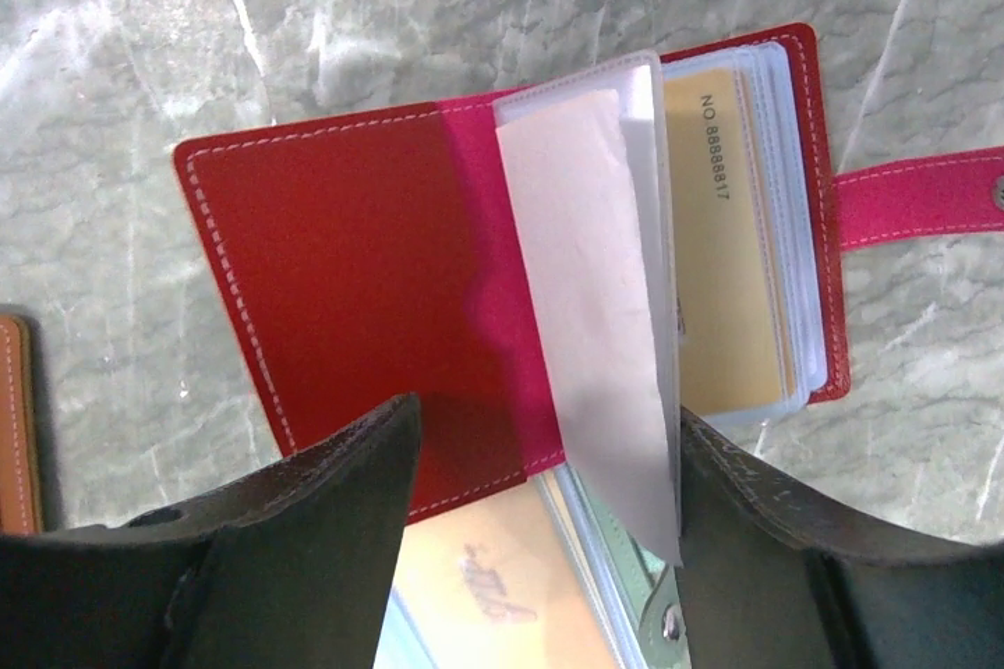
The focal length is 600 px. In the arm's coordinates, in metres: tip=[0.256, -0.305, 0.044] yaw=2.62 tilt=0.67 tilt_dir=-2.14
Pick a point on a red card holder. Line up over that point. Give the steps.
Red card holder: pixel (352, 205)
Spot straight below the gripper: (537, 385)
Offset right in the picture ≈ -0.045 m
Offset up in the picture ≈ 0.049 m
Picture right, in the arm's axes = (cos(yaw), sin(yaw)) = (cos(2.62), sin(2.62)) = (-0.867, 0.498)
Picture up, in the arm's axes = (-sin(yaw), cos(yaw)) = (-0.498, -0.867)
Move = offset right × picture right + offset up × picture up = -0.045 × (-0.867, 0.498) + 0.049 × (-0.498, -0.867) = (0.015, -0.065) m
Target = tip + move = (0.256, -0.305) + (0.015, -0.065) = (0.271, -0.370) m
Distance to move = √(0.015² + (-0.065)²) = 0.067 m
Lined up to begin with (within 0.02 m)? 0.067 ≥ 0.02, so no
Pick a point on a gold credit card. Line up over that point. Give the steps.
Gold credit card: pixel (734, 358)
Spot straight below the gripper: (537, 385)
Offset right in the picture ≈ 0.051 m
Offset up in the picture ≈ 0.011 m
Picture right, in the arm's axes = (cos(yaw), sin(yaw)) = (cos(2.62), sin(2.62)) = (-0.867, 0.498)
Picture up, in the arm's axes = (-sin(yaw), cos(yaw)) = (-0.498, -0.867)
Move = offset right × picture right + offset up × picture up = 0.051 × (-0.867, 0.498) + 0.011 × (-0.498, -0.867) = (-0.050, 0.016) m
Target = tip + move = (0.256, -0.305) + (-0.050, 0.016) = (0.206, -0.289) m
Distance to move = √((-0.050)² + 0.016²) = 0.052 m
Lined up to begin with (within 0.02 m)? 0.052 ≥ 0.02, so no
